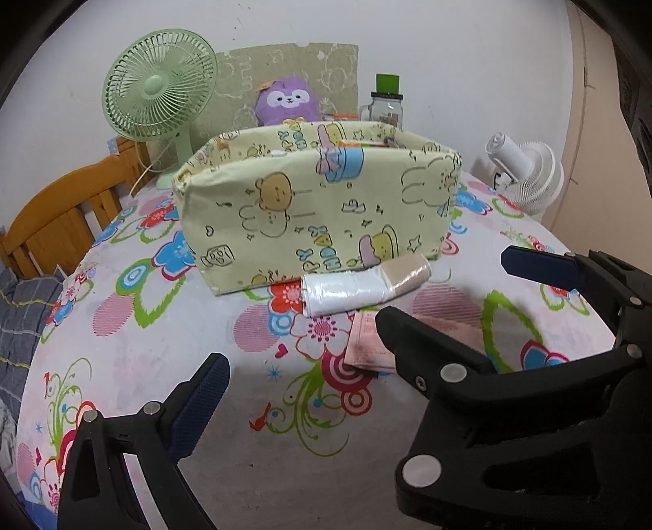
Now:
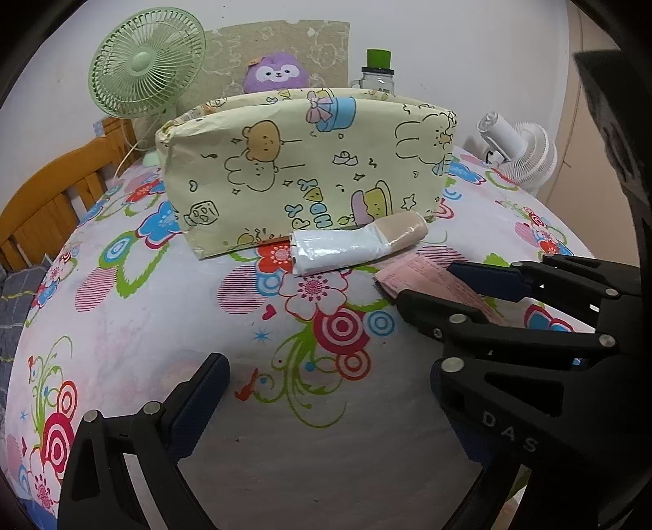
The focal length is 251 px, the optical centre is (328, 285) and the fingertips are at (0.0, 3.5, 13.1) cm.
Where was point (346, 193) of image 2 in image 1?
[355, 238]
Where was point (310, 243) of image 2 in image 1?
[319, 287]
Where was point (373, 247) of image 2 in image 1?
[378, 291]
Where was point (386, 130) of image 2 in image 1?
[393, 177]
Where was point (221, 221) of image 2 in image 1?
[236, 263]
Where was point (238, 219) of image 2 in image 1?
[252, 262]
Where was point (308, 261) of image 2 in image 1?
[317, 304]
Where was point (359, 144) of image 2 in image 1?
[367, 193]
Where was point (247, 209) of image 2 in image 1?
[261, 253]
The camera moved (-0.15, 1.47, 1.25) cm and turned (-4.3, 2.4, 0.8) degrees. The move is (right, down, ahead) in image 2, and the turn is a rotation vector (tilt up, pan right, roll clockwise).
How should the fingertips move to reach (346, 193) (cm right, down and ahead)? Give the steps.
Match in image 1: (355, 238)
Lens distortion: too large to triangulate
Depth by eye ≈ 15.7 cm
Right of the camera ≈ 1.2 cm
Down from the camera ≈ -6.0 cm
Offset = (right, down, depth) − fingertips = (1.2, -6.0, 15.7) − (0.0, 3.5, 13.1) = (1.2, -9.5, 2.6) cm
Between the fingers? no
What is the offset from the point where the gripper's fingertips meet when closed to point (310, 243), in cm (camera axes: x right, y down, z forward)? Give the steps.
Match in image 1: (319, 287)
Lens distortion: small
Without the rotation = (319, 287) rotated by (4.3, -2.4, -0.8) degrees = (308, 268)
Shift in y = 268 − 243 = 25 px
Pixels from centre = 268 − 285 = -17 px
Depth = (focal length × move down − pixels from centre × move ahead) / shift = (251 × 1.47 − (-17) × 1.25) / 25 = (368.97 − (-21.25)) / 25 = 390.22 / 25 = 15.6 cm
Right of the camera = (x − centre x) × depth / focal length = (310 − 328) × 15.6 / 251 = -1.1 cm
Down from the camera = (y − centre y) × depth / focal length = (243 − 285) × 15.6 / 251 = -2.6 cm
Offset = (right, down, depth) − fingertips = (-1.1, -2.6, 15.6) − (0.0, 3.5, 13.1) = (-1.1, -6.1, 2.5) cm
Between the fingers? no
